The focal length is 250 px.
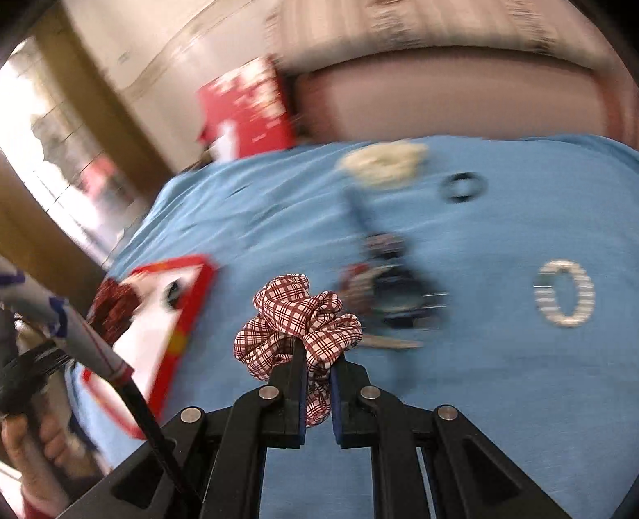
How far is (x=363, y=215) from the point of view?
30.9cm

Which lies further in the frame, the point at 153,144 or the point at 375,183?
the point at 153,144

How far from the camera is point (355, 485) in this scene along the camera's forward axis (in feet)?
0.414

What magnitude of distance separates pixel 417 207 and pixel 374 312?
0.479ft

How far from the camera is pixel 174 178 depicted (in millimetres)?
696

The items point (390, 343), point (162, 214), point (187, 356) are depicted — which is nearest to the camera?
point (390, 343)

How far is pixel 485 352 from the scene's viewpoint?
0.516 feet

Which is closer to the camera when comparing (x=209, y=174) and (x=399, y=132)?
(x=399, y=132)

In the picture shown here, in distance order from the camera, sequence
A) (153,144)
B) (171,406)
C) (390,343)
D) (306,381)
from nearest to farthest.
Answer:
1. (306,381)
2. (390,343)
3. (171,406)
4. (153,144)

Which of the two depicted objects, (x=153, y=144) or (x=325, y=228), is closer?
(x=325, y=228)

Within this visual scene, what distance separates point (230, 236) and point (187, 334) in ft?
0.577

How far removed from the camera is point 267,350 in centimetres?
10.8

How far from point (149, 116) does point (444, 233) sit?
4.460 ft

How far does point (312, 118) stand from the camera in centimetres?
50.9

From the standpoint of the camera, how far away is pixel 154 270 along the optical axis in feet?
1.343

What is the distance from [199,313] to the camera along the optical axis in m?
0.305

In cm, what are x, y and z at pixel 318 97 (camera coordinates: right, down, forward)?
(0.0, -35.7, 47.0)

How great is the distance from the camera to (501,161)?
289 mm

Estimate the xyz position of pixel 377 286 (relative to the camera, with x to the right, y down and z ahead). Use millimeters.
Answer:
(56, 25, 237)

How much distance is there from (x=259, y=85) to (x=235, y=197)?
0.858 ft

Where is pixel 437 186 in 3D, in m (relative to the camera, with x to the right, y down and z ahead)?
(0.154, -0.097, 0.296)

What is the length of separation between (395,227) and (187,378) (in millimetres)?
300

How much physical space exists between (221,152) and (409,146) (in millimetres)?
491
